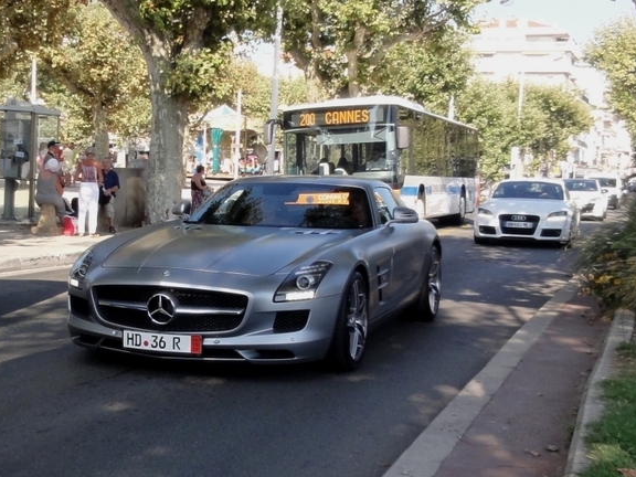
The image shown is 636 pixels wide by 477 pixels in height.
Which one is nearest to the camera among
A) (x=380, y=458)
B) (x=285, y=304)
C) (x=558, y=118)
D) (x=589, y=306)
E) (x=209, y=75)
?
(x=380, y=458)

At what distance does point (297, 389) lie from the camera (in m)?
6.56

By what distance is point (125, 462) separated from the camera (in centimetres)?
490

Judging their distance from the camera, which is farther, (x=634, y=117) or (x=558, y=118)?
(x=558, y=118)

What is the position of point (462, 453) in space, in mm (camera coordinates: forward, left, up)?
(5246, -794, -1184)

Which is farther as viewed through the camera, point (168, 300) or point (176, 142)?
point (176, 142)

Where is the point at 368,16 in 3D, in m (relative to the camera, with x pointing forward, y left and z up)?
(26.92, -1.42, 6.29)

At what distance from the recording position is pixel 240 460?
16.4ft

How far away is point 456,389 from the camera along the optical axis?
6.91 m

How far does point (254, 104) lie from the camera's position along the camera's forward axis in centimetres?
6511

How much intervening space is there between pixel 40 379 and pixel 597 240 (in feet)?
23.4

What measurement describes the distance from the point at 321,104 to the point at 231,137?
54.0 meters

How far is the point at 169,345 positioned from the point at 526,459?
248 centimetres

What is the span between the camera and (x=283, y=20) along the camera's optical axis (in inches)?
1125

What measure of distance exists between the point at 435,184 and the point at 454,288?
12.6 m

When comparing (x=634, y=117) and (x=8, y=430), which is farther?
(x=634, y=117)

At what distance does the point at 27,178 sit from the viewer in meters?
19.8

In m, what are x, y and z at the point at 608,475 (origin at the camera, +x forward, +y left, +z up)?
(4.29, -1.31, -1.07)

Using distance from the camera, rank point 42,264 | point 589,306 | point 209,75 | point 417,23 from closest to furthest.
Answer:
point 589,306
point 42,264
point 209,75
point 417,23

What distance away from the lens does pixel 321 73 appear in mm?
30453

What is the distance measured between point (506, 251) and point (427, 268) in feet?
32.1

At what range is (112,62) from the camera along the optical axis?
104 feet

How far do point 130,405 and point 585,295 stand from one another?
6900mm
